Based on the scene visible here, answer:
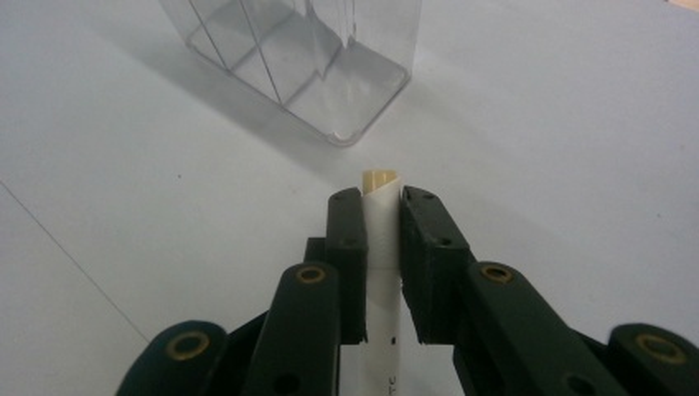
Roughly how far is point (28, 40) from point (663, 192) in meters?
0.36

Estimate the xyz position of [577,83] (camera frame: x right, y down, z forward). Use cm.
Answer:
(11.7, -5.8, 18.2)

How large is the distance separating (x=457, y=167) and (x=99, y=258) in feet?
0.56

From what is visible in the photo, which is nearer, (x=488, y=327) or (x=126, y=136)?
(x=488, y=327)

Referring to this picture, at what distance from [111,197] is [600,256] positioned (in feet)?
0.73

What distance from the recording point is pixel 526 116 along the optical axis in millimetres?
176

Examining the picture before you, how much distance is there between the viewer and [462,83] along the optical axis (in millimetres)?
186

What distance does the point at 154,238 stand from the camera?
16.4 centimetres

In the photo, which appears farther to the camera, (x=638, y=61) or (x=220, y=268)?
(x=638, y=61)

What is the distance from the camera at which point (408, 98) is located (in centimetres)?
18.5

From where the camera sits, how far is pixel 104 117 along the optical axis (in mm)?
194

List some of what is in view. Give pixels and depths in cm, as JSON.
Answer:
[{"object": "white pen", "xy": [379, 248], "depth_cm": 9.7}]

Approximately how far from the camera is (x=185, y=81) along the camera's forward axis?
20.0cm

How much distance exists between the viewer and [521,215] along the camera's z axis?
15.7 cm

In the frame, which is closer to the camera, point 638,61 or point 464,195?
point 464,195

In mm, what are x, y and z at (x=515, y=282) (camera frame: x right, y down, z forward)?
(32, 16, 68)

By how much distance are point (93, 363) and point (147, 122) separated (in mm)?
117

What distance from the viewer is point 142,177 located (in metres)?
0.18
